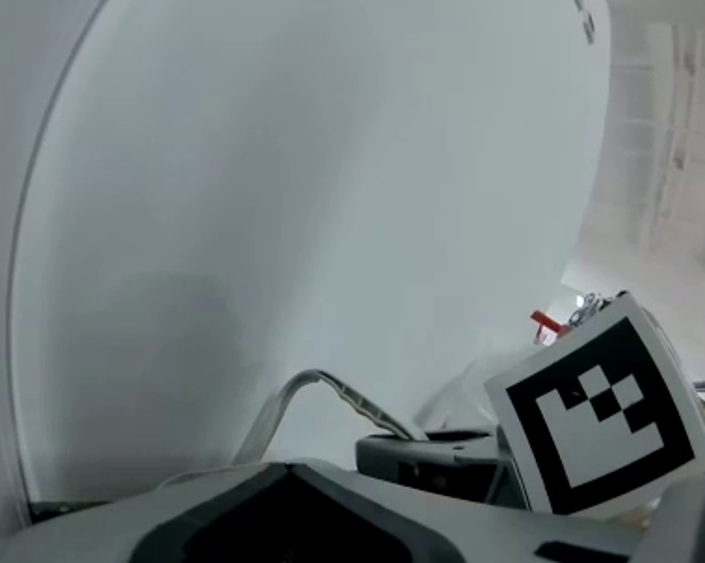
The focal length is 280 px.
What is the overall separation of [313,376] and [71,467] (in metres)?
0.273

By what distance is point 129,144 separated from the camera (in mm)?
136

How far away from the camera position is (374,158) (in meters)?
0.268

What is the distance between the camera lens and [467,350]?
0.560m

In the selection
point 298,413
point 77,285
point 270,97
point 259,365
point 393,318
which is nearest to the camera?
point 77,285

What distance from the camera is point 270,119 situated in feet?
0.639

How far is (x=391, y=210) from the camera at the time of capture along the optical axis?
30.2cm

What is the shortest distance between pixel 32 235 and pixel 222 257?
0.134 meters

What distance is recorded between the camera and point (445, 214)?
36.5cm

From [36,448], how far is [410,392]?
20.57 inches

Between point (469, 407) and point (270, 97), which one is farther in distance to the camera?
point (469, 407)

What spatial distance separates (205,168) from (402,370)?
381 mm

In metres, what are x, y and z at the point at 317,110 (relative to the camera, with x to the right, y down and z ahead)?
(-0.023, -0.140, 0.217)

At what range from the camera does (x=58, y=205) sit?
0.115 m

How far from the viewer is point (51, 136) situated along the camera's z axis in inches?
4.02

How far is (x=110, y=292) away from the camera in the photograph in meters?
0.149

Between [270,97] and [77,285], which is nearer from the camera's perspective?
[77,285]

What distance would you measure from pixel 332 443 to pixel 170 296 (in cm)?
33.5

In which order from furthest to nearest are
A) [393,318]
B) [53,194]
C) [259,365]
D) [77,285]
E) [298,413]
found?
[393,318]
[298,413]
[259,365]
[77,285]
[53,194]

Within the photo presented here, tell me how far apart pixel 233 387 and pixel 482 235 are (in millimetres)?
415

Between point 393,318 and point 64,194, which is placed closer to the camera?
point 64,194

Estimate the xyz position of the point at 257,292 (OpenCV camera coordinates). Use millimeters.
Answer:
(-80, 8, 229)

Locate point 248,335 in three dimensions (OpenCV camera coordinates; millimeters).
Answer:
(-92, 47, 235)
